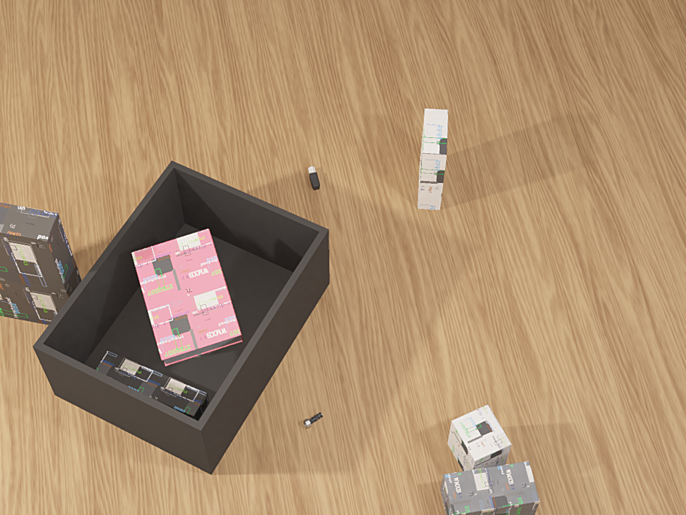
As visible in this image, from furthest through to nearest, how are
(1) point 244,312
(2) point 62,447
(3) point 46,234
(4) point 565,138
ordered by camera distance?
(4) point 565,138 > (1) point 244,312 > (2) point 62,447 > (3) point 46,234

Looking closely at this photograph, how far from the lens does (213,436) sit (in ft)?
5.995

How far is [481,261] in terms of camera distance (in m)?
2.117

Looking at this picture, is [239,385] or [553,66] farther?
[553,66]

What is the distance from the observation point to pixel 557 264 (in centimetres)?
211.4

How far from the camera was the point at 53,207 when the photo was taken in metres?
2.177

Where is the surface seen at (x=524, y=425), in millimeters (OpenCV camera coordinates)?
(294, 273, 1949)

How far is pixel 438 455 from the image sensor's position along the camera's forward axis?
192.0 cm

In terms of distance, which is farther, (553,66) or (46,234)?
(553,66)

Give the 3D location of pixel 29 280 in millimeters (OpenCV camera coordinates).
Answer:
(-502, 37, 1923)

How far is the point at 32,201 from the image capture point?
218.4 centimetres

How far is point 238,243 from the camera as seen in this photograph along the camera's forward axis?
6.943 ft

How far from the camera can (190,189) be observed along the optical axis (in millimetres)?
2047

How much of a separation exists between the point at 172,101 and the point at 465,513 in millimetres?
993

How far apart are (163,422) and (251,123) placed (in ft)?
2.279

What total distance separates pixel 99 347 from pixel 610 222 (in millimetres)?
928

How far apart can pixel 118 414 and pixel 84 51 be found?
83.0cm
